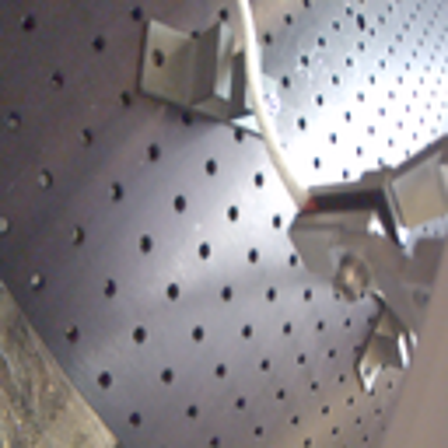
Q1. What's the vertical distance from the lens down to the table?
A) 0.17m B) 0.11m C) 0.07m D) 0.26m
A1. A) 0.17m

